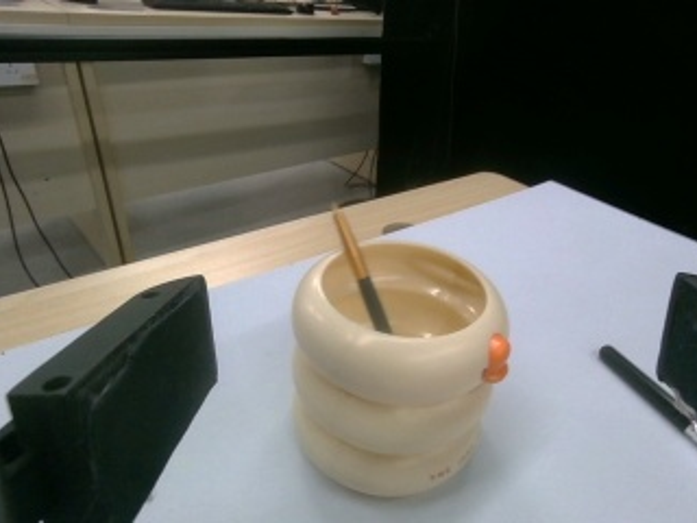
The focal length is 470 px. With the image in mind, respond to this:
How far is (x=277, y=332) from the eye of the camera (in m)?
0.334

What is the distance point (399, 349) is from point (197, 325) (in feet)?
0.358

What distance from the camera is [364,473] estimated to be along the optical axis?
220 mm

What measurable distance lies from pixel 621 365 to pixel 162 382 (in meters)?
0.320

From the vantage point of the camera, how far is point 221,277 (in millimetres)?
420

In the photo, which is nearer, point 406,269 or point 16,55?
point 406,269

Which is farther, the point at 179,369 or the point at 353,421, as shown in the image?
the point at 353,421

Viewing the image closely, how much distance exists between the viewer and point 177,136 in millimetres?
1420

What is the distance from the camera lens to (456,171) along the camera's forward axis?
1.549 metres

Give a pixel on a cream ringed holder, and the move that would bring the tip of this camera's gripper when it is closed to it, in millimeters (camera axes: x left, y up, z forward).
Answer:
[401,367], offset (-2, -34, 71)

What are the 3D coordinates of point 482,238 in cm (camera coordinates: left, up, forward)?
(-13.5, 2.3, 46.6)

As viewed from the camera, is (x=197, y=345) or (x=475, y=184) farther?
(x=475, y=184)

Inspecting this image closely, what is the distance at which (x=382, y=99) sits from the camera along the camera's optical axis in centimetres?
135.2

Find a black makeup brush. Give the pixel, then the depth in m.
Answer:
(676,419), 0.271 m

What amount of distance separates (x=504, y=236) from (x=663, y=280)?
0.152 m

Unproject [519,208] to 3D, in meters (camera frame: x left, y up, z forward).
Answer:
(-0.200, 0.062, 0.536)

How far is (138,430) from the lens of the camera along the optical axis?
0.229ft

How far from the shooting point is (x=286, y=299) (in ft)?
1.196

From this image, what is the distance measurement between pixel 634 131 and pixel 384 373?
1032mm

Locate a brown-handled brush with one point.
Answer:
[360,266]
